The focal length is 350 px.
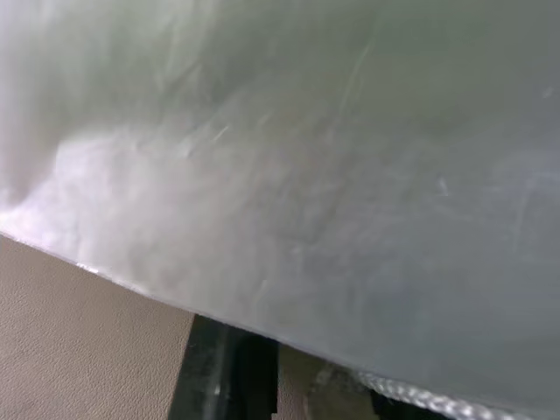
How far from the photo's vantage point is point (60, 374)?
0.11 meters

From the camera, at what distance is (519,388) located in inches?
2.81

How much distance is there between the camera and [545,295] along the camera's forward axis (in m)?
0.08

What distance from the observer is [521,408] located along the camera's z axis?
0.230ft

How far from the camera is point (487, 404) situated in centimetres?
7.1

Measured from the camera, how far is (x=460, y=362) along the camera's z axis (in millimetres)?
76

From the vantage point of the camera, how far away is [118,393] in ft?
0.35
